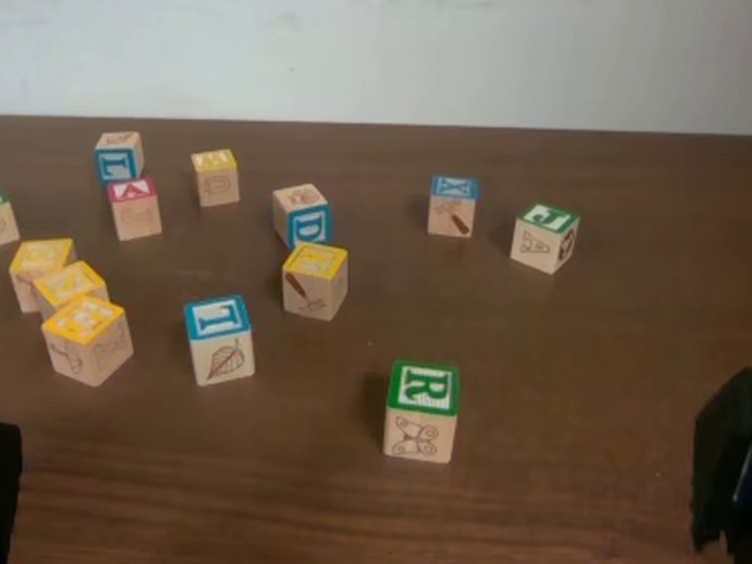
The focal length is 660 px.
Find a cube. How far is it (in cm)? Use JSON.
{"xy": [217, 322], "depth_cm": 33.2}
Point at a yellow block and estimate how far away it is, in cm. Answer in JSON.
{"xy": [316, 261], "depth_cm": 38.0}
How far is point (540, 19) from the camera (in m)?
0.588
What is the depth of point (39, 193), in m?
0.520
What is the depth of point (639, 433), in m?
0.310
